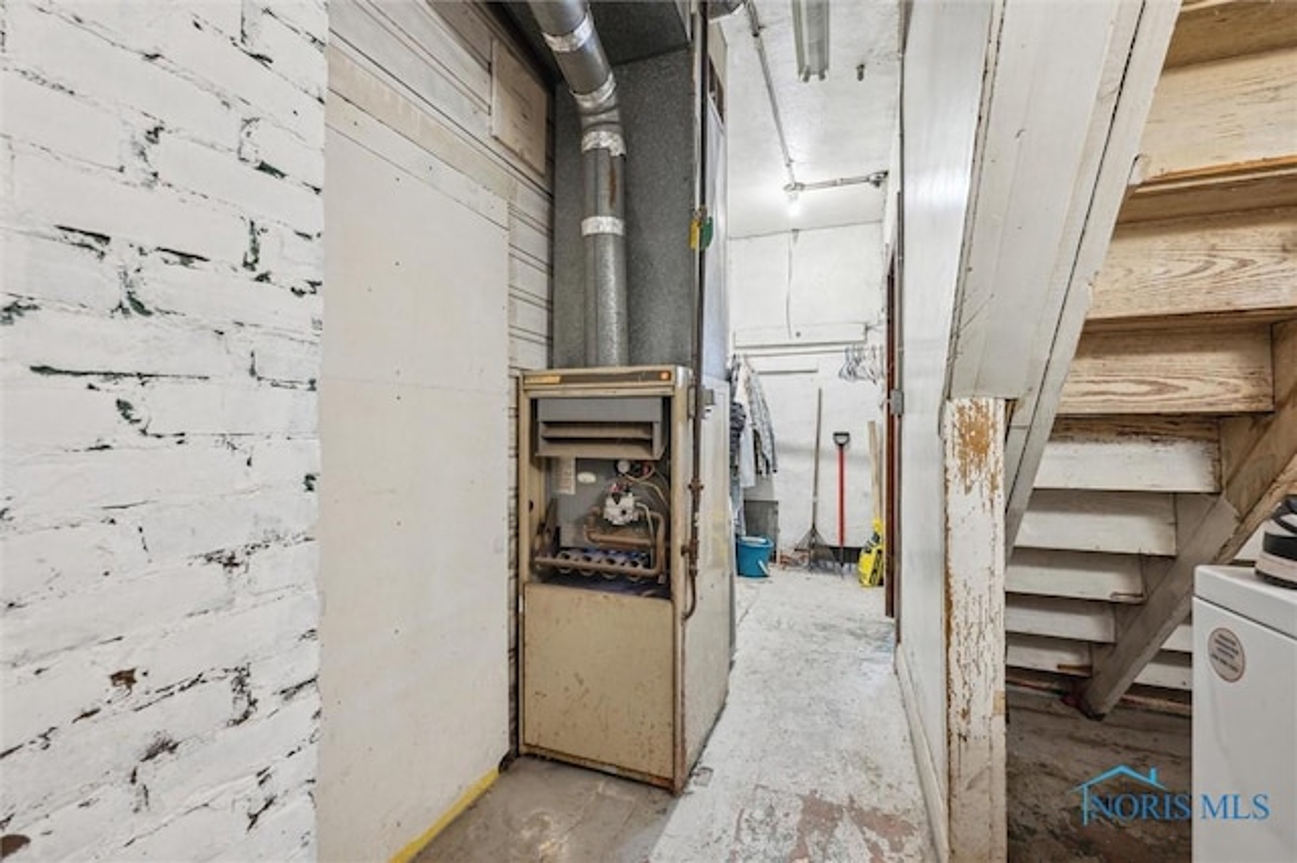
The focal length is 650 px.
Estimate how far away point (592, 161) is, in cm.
188.3
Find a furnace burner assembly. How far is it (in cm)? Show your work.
Position in the image: (611, 527)
Endpoints: (542, 574), (669, 485)
Size in the image = √((669 - 542)² + (574 - 485)²) = 155 px
Real size ≈ 46.0 cm
Depth = focal length · real size / size in the image = 650 · 46.0 / 155 = 192.9 cm
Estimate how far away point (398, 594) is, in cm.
147.5
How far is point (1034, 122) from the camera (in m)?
1.05
